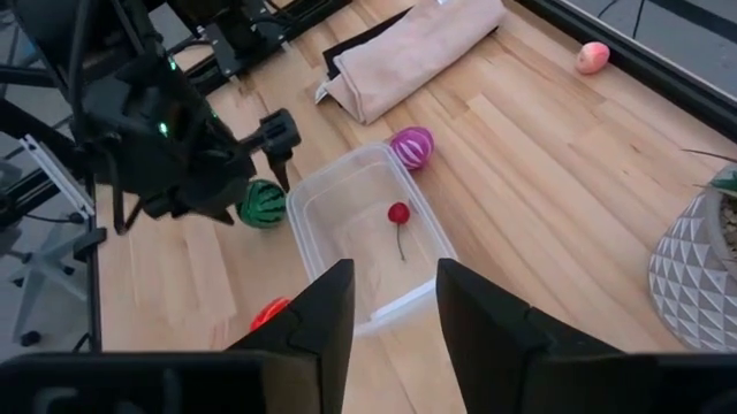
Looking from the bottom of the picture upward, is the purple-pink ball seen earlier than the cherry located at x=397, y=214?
No
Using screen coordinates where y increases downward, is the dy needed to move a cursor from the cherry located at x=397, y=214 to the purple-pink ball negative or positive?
Negative
